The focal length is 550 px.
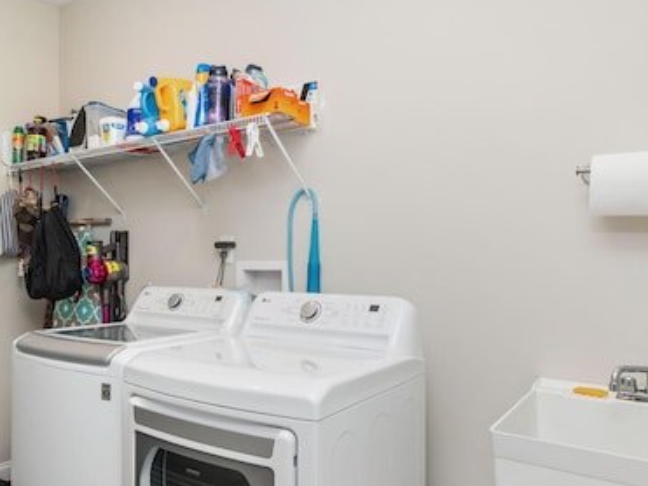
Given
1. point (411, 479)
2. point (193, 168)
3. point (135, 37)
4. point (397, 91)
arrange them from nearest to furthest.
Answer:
point (411, 479) → point (397, 91) → point (193, 168) → point (135, 37)

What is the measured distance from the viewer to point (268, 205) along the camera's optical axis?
229 cm

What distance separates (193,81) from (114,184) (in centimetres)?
82

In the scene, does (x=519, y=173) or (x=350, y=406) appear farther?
(x=519, y=173)

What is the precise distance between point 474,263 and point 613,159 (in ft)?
1.71

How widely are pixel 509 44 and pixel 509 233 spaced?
591 mm

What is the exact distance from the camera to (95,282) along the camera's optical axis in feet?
8.79

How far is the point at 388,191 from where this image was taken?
1.98 m

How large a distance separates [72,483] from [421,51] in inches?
71.5

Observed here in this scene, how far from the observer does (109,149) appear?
243cm

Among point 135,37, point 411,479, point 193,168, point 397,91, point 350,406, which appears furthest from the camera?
point 135,37

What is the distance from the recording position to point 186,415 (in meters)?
1.39

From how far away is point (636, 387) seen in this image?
1503mm

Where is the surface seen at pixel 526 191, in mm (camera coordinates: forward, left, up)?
(1729, -619, 157)

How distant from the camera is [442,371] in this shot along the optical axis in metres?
1.86

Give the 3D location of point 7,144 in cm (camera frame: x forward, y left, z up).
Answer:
(290, 171, 53)

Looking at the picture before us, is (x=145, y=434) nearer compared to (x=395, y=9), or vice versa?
(x=145, y=434)

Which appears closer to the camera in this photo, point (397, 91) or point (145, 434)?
point (145, 434)

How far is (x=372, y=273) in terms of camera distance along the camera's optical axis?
6.58 ft

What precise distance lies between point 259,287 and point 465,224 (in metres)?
0.92

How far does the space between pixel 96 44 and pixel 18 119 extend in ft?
1.98

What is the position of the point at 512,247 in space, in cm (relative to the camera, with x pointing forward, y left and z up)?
(175, -58, -2)

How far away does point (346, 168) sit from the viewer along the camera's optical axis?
2069mm
